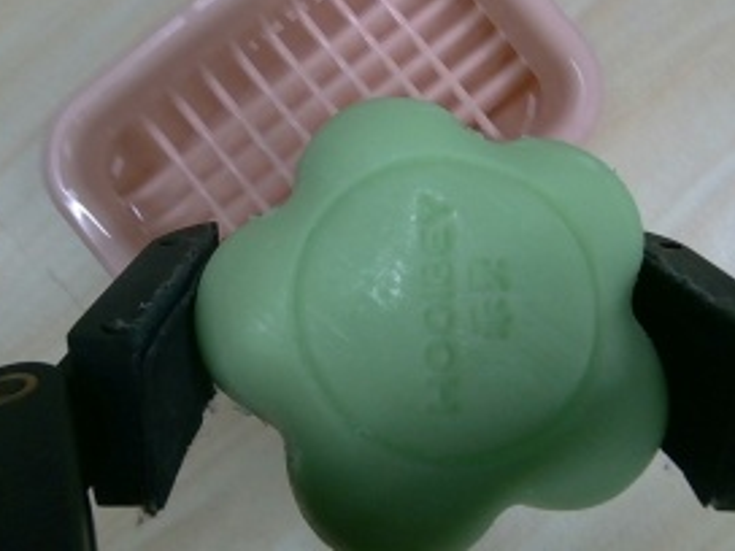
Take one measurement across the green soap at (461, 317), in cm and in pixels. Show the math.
Real span ≈ 5.7 cm
Edges: (204, 354), (632, 293)
Apparent span = √((632 − 204)² + (354 − 293)²) = 432 px
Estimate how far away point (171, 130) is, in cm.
15.0
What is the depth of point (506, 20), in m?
0.147
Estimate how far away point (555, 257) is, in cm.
7.3
